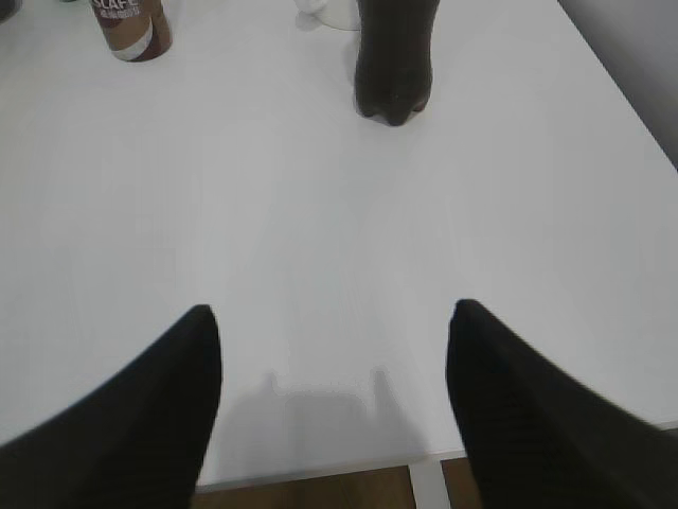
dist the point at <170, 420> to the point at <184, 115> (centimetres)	36
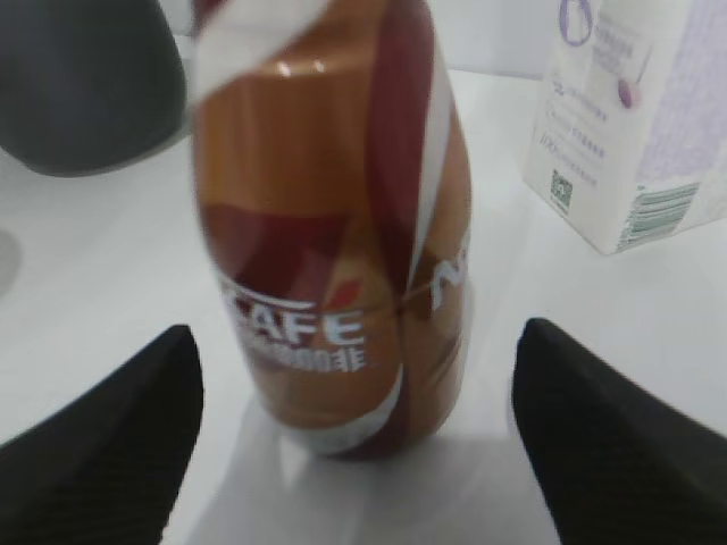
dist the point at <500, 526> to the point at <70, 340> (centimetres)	13
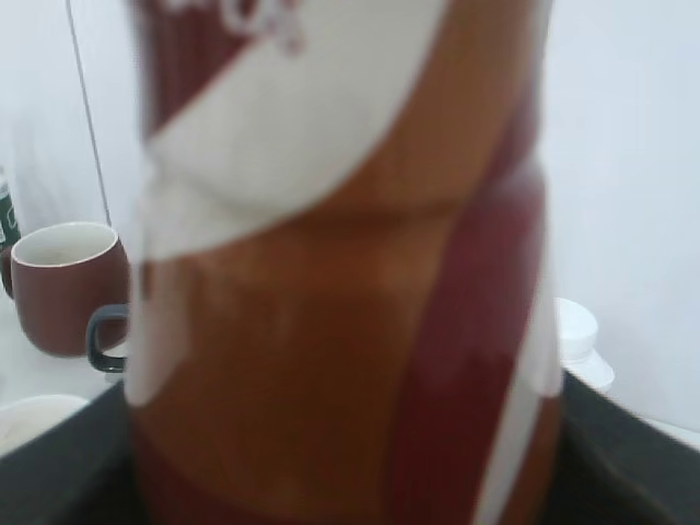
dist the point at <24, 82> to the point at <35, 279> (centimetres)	32
